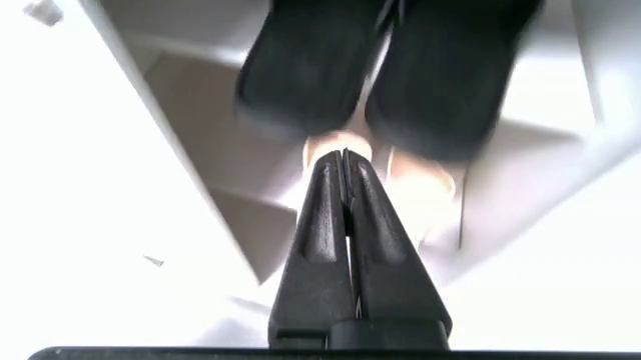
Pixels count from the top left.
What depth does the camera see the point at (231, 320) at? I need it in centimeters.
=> 73.0 cm from the camera.
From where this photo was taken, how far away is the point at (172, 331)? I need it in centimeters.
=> Approximately 73.6 cm.
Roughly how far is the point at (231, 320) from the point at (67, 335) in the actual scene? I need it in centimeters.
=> About 37.8 cm apart.
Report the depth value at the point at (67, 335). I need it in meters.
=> The point at (67, 335) sits about 0.737 m away.
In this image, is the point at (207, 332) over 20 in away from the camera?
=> yes
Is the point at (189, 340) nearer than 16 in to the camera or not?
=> no
